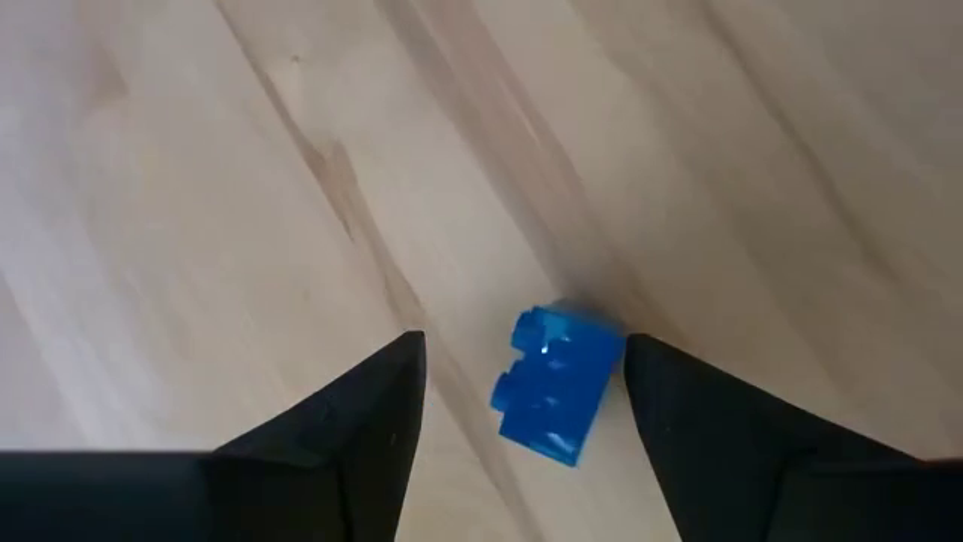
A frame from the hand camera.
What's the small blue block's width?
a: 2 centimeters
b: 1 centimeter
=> a: 2 centimeters
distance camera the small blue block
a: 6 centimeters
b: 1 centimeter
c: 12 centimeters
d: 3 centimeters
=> c: 12 centimeters
